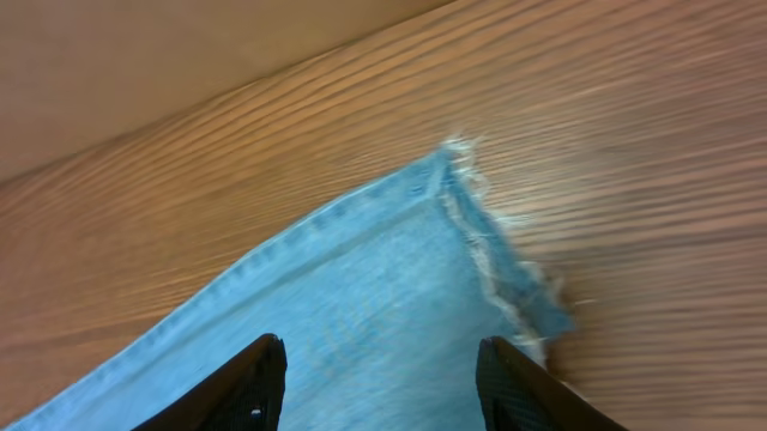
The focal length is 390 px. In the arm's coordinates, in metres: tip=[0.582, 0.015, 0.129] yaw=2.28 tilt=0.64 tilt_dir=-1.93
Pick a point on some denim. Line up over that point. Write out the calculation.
Denim: at (390, 280)
Spot straight below the gripper: (460, 303)
Gap right in the picture ≈ -0.043 m
Gap up in the picture ≈ 0.012 m
Picture right, in the arm's axes = (cos(yaw), sin(yaw)) = (cos(2.28), sin(2.28)) = (-0.651, 0.759)
Picture up, in the arm's axes = (-sin(yaw), cos(yaw)) = (-0.759, -0.651)
Move = gap right × picture right + gap up × picture up = -0.043 × (-0.651, 0.759) + 0.012 × (-0.759, -0.651) = (0.019, -0.040) m
Target = tip + move = (0.582, 0.015) + (0.019, -0.040) = (0.601, -0.025) m
Length of the move = √(0.019² + (-0.040)²) = 0.044 m
Lined up before moving (within 0.02 m)? 0.044 ≥ 0.02, so no
